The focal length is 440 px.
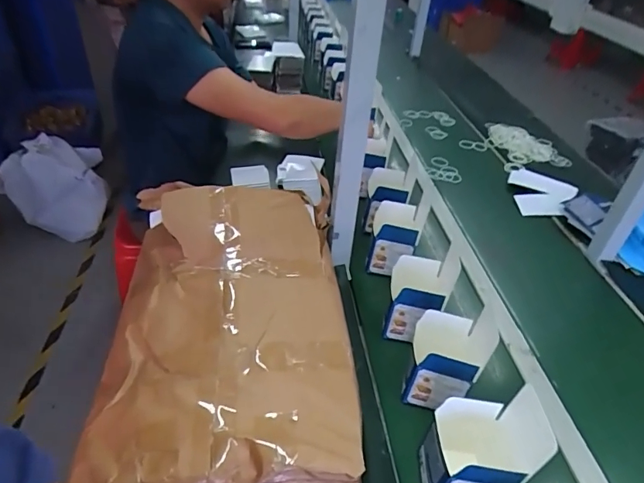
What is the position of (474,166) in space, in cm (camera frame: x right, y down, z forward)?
(42.8, -21.1, 123.7)

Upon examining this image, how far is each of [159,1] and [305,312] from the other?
2.739ft

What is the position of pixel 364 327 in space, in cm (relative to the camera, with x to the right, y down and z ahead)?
(7.6, 15.2, 78.3)

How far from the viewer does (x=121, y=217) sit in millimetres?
1257

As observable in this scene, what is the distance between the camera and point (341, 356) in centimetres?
61.4

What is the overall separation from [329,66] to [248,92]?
0.620 metres

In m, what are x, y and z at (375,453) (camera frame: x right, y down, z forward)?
(0.073, 0.288, 0.599)

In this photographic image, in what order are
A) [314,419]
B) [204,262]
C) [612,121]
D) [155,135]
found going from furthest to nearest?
[612,121] > [155,135] > [204,262] > [314,419]

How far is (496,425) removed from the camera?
56.8 cm

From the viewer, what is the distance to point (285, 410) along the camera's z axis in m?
0.537

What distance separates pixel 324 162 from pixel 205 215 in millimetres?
480

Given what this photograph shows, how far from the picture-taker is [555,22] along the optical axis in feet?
2.067

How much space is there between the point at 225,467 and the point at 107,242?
1.544 meters

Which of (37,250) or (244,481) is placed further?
(37,250)

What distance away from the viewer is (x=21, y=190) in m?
1.802

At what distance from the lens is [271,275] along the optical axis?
720 mm

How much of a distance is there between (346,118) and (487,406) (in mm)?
479

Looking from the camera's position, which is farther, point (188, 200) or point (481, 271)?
point (481, 271)

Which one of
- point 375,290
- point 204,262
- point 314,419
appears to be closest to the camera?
point 314,419

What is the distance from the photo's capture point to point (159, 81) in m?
0.955

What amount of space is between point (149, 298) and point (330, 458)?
359 millimetres

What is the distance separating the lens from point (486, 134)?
133.8cm

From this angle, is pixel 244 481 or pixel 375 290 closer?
pixel 244 481
